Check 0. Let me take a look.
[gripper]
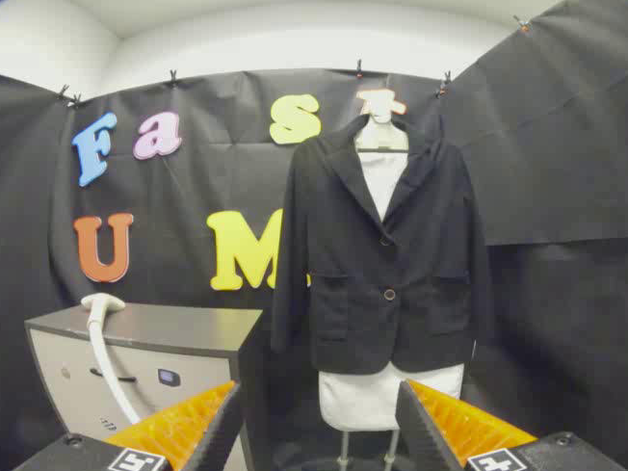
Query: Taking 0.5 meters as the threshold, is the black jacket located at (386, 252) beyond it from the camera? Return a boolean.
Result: True
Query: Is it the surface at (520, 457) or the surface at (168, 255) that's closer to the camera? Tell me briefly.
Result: Closer: the surface at (520, 457)
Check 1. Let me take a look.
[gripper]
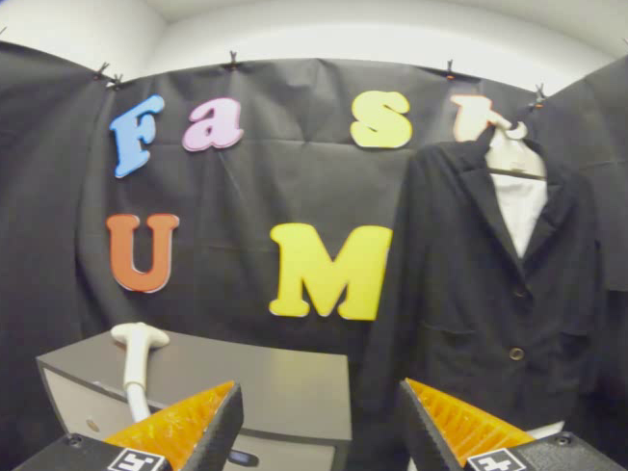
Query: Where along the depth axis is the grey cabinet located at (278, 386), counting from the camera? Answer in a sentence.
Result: The depth is 0.428 meters.
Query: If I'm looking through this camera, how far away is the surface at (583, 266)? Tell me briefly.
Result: Estimated at 0.434 meters.
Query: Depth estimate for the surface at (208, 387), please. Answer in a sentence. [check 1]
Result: It's 0.389 meters away.
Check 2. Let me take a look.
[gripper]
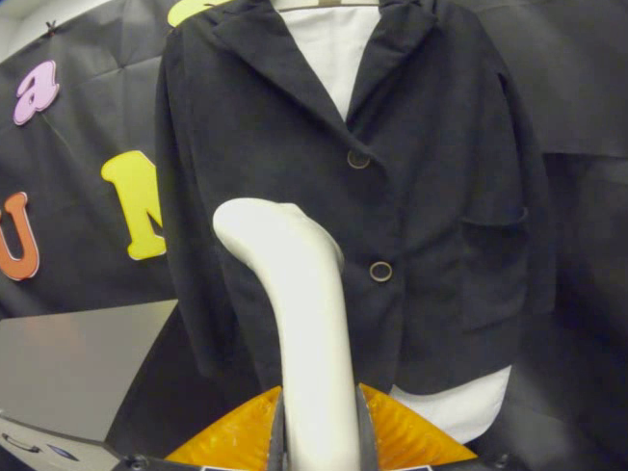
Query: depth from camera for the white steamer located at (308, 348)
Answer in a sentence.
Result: It's about 0.120 meters away.
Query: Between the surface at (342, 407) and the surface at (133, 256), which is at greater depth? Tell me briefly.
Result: Farther: the surface at (133, 256)
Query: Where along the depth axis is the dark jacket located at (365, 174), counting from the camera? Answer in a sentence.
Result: It's roughly 0.290 meters from the lens.
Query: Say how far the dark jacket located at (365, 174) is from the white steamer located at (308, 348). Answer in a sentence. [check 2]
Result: They're about 0.214 meters apart.
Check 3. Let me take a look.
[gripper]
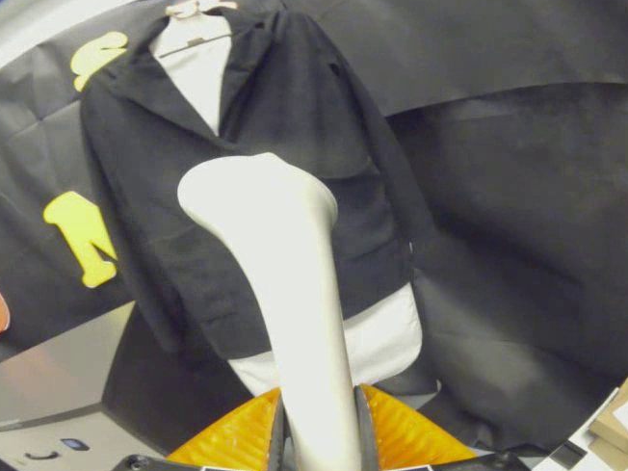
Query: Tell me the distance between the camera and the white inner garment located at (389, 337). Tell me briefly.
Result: 0.566 meters or so.
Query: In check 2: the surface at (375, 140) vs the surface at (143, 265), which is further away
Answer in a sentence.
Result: The surface at (143, 265) lies farther out.
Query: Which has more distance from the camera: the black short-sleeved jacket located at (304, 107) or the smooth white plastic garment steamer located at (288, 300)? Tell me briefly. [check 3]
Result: The black short-sleeved jacket, I'd say.
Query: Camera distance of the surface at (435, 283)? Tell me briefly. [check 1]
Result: Somewhere near 0.492 meters.
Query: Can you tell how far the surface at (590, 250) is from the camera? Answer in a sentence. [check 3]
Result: It's roughly 0.383 meters from the lens.
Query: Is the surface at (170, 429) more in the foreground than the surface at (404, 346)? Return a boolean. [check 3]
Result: True
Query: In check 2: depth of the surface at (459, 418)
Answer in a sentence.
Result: It's roughly 0.364 meters from the lens.
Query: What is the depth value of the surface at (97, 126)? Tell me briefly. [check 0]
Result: Roughly 1.080 meters from the viewpoint.
